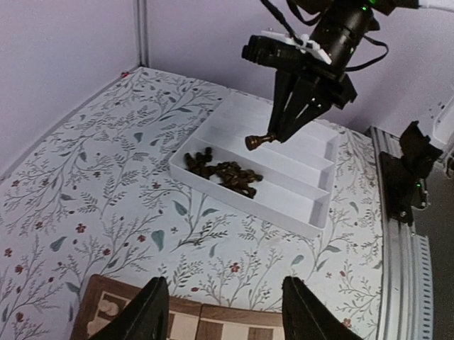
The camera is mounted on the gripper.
Relative to the gripper, the white tray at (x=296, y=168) is on the right.
The approach depth from the fingertips to the white tray is about 13.6 inches.
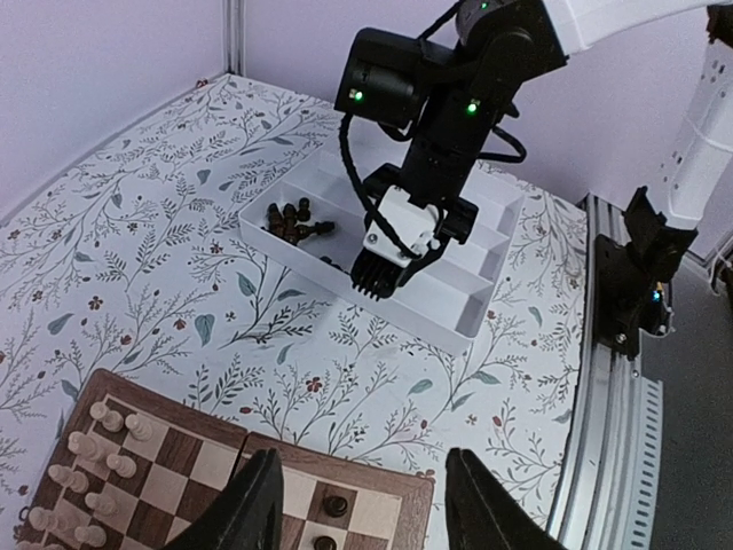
Relative to the gripper, the white tray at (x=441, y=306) is on the right.
The approach depth from the fingertips to the white tray is about 10.8 inches.
